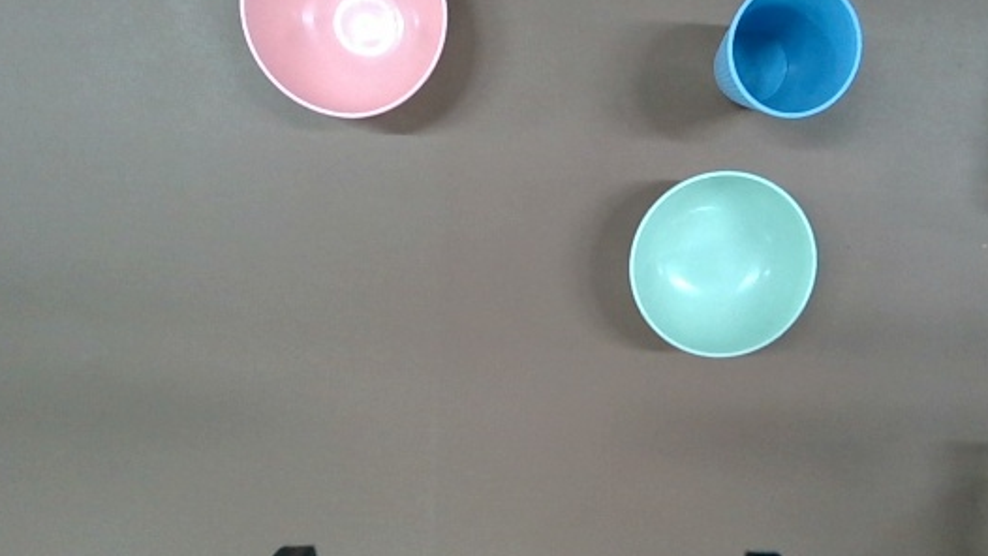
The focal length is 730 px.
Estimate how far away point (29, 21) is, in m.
0.52
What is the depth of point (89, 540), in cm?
60.3
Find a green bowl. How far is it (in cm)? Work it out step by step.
Location: (724, 254)
Edge pixels: (630, 263), (816, 263)
Apparent span = 816 - 630 = 186 px
True span ≈ 13.5 cm
Depth = focal length × true span / apparent span = 730 × 13.5 / 186 = 53.0 cm
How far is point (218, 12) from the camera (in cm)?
52.6
